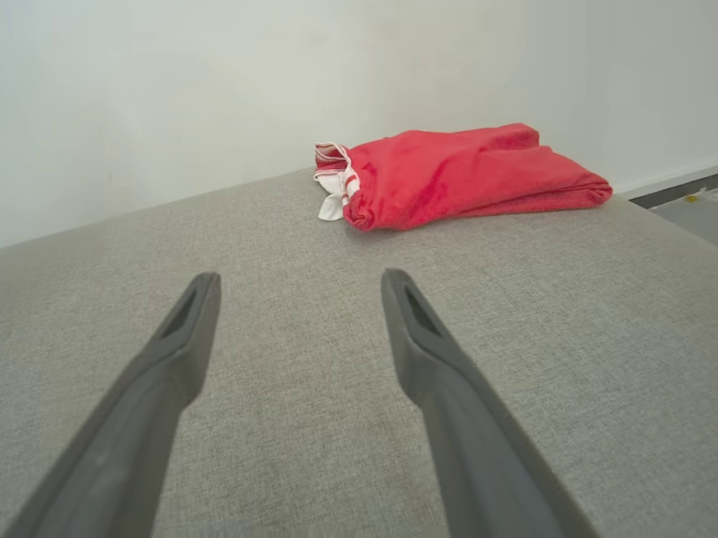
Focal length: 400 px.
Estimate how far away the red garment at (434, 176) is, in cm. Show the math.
Physical span ≈ 20.3 cm
Edges: (327, 189), (571, 160)
Span in pixels = sqrt((571 - 327)^2 + (189 - 160)^2) = 246 px
Depth = focal length * physical span / span in pixels = 400 * 20.3 / 246 = 33.0 cm
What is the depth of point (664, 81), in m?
0.708
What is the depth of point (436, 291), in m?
0.250
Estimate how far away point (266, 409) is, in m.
0.201
